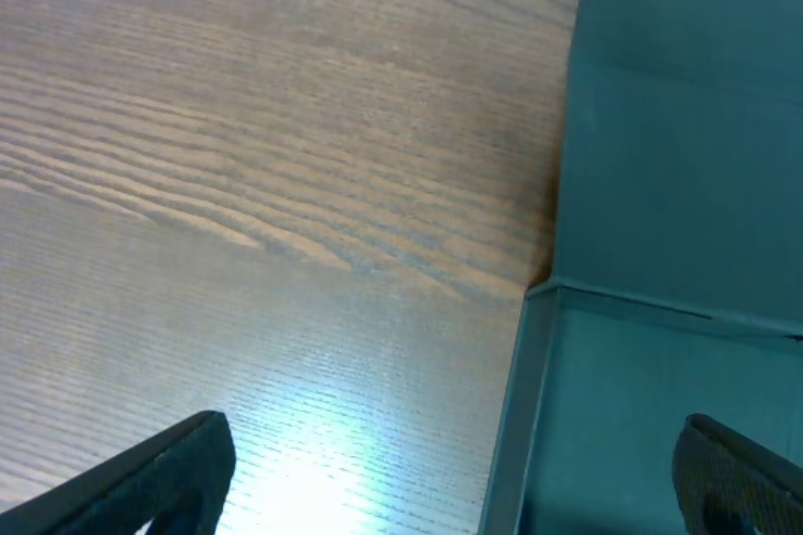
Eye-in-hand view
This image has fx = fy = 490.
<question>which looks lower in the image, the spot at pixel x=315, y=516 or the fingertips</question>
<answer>the spot at pixel x=315, y=516</answer>
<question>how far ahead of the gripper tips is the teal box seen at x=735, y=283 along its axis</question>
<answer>about 141 millimetres</answer>
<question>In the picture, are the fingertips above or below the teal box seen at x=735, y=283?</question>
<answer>below</answer>
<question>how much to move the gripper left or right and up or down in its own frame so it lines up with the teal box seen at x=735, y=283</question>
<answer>right: 142 millimetres / down: 40 millimetres</answer>
